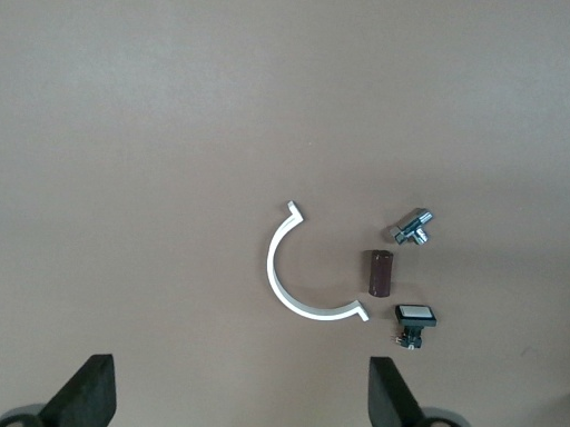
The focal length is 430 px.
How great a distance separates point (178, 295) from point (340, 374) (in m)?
0.273

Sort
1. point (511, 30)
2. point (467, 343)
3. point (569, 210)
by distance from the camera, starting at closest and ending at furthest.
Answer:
point (511, 30), point (569, 210), point (467, 343)

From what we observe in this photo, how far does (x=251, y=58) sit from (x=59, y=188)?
0.329 metres

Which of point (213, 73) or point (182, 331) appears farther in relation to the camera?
point (182, 331)

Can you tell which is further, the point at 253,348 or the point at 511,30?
the point at 253,348

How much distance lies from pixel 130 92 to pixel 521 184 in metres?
0.542

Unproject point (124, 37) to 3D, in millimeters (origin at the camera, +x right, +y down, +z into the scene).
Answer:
(-213, -233, 562)

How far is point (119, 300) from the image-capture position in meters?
0.642

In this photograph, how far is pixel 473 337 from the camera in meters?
0.641

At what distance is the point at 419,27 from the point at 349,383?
513 millimetres

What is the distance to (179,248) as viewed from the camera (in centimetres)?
62.2

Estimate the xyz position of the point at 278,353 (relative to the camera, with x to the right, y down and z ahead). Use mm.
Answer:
(-10, 213, 653)

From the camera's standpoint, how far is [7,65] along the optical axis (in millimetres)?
571

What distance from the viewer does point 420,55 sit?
0.559m

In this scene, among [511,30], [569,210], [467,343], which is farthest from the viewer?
[467,343]

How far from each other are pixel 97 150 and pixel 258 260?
27.5 cm

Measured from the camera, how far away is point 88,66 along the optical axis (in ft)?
1.870

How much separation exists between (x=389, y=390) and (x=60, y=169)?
60.1 cm

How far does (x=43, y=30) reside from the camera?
0.561 metres

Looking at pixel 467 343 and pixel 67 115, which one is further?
pixel 467 343

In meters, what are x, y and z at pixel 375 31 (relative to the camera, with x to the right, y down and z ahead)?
(0.115, -0.231, 0.554)

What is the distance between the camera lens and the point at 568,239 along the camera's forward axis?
606 millimetres

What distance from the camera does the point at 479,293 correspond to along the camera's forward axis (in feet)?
2.053
